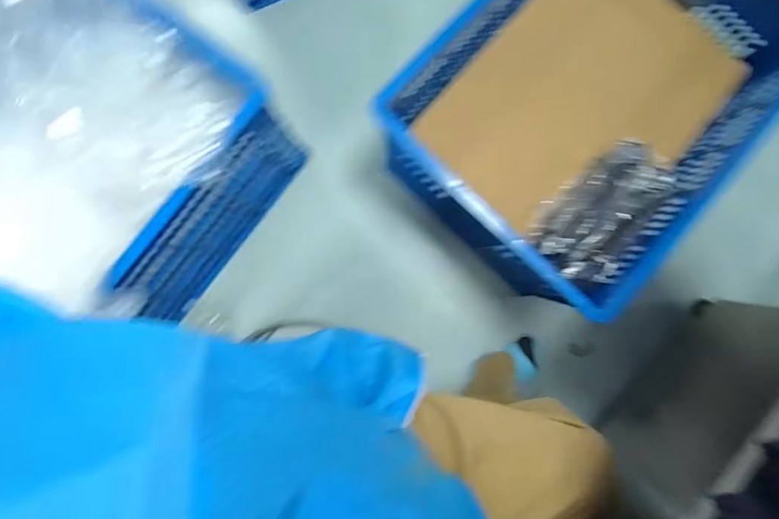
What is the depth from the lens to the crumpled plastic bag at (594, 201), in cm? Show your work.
Edge pixels: (652, 151), (555, 266)
Actual span parallel to the image plane ≈ 25.6 cm
Span in the image = sqrt((652 - 555)^2 + (266 - 151)^2) = 150 px
Focal length ≈ 450 px
Depth = focal length * actual span / span in the image = 450 * 25.6 / 150 = 76.8 cm
